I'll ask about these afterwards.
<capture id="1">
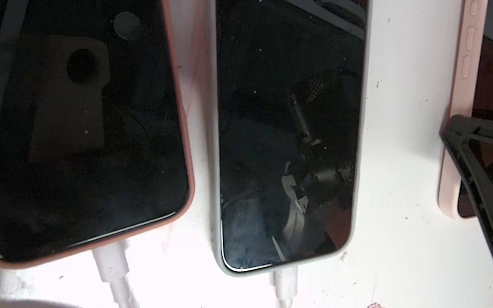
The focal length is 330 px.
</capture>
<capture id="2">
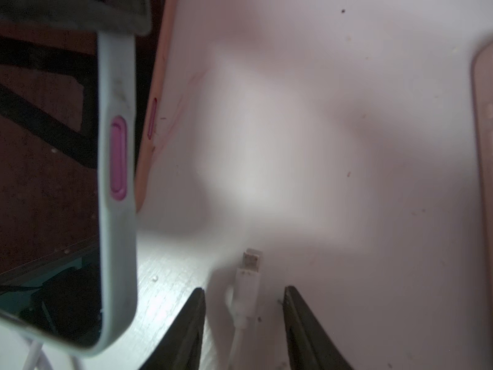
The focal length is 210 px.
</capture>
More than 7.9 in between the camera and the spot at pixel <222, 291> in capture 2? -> No
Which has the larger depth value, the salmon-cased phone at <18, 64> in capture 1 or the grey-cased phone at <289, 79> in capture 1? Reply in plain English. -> The farther one is the grey-cased phone.
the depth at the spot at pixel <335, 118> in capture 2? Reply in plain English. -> It's roughly 4.0 in from the lens.
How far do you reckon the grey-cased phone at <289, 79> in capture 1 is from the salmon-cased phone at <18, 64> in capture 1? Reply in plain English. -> roughly 3.9 in
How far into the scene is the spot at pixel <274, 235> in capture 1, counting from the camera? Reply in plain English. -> 6.3 in or so.
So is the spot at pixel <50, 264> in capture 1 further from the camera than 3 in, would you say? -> Yes
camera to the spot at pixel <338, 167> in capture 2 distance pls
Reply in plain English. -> The depth is 3.9 in.
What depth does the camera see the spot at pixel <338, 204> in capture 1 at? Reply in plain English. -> I'd estimate 6.7 in.
